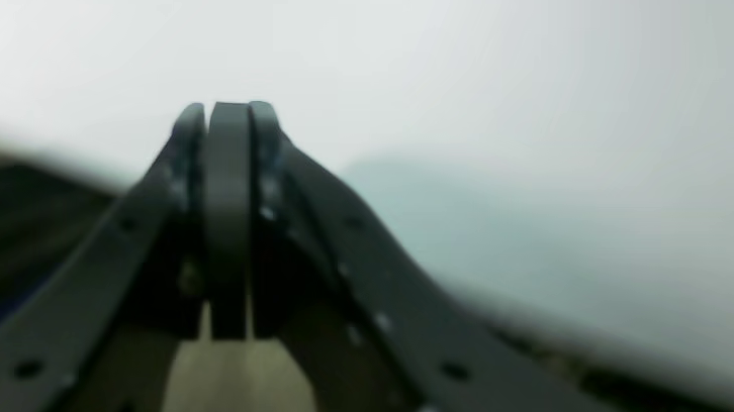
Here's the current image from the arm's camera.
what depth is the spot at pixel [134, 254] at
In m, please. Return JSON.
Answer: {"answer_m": 0.073}
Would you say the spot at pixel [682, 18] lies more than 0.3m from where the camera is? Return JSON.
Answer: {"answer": false}
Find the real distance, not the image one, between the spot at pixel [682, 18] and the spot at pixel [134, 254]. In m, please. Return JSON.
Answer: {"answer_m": 0.136}
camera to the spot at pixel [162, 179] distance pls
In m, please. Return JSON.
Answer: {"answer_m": 0.088}
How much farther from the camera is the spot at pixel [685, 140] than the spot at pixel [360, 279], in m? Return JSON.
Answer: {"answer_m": 0.074}
